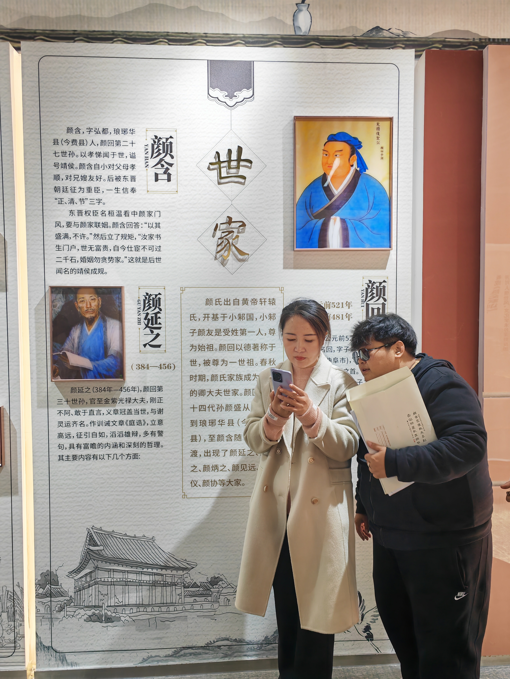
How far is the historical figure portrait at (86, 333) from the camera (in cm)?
222.5
